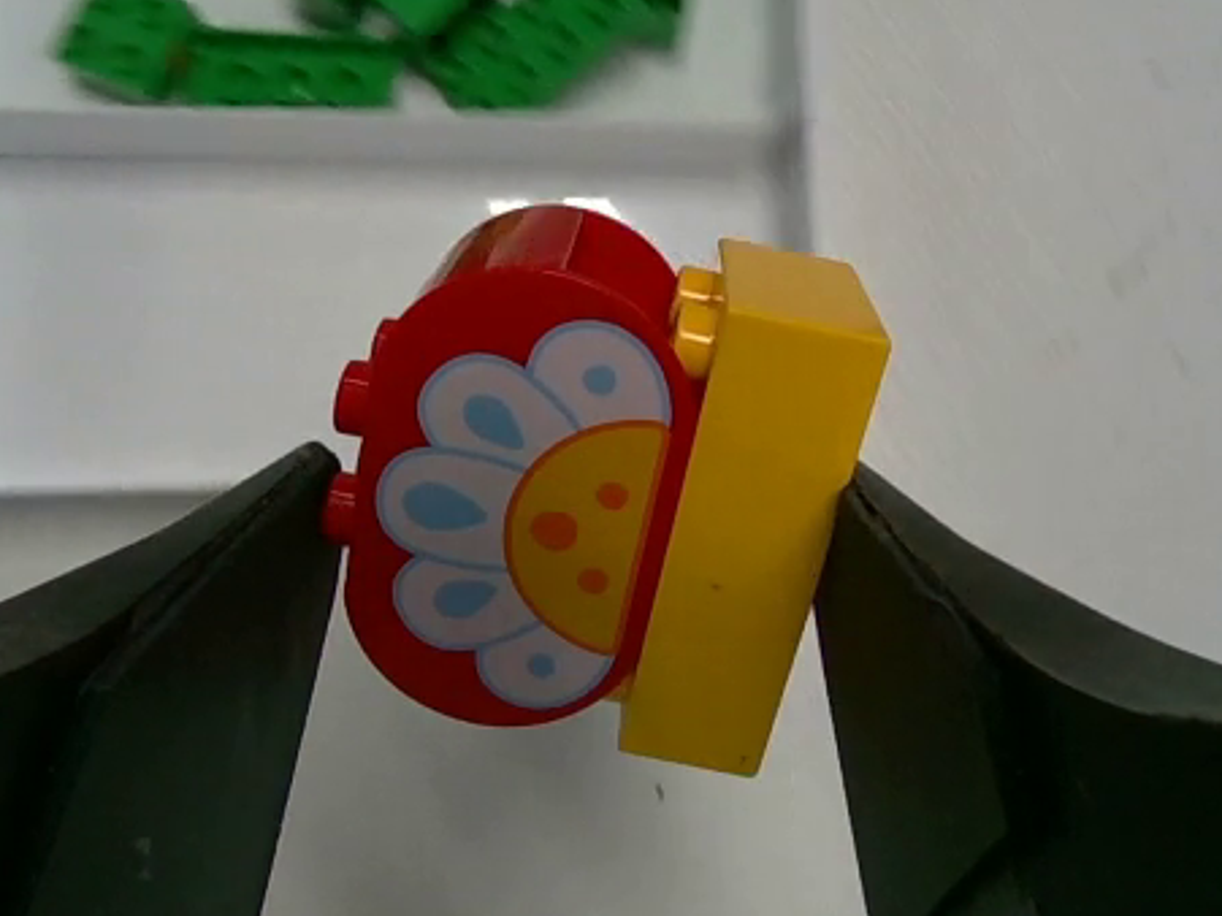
After the wrist spins the camera half a turn around its viewing axis, where would the yellow lego at <778, 331> be relative to the green brick at <245, 69>: right or left?
[a] left
[b] right
a
Which side of the yellow lego at <778, 331>, right or left in the camera view, faces away from the green lego at <123, 42>?
[a] left
[b] right
b
In a horizontally flipped copy of this image, which side of the green lego at <123, 42> would the red curved lego at <502, 513> be on, left or right?
[a] left
[b] right
a
For an observer opposite the camera and looking at it, does the green brick at <245, 69> appear to the right of the red curved lego at <502, 513>?
[a] no
[b] yes
b
Compared with the yellow lego at <778, 331>, does the green brick at <245, 69> need the focus ring turned more toward minimum focus?
[a] yes
[b] no
b
Does `assert z(the green brick at <245, 69>) <= z(the yellow lego at <778, 331>)` pass, with z the distance along the camera's optical axis?
[a] no
[b] yes
a
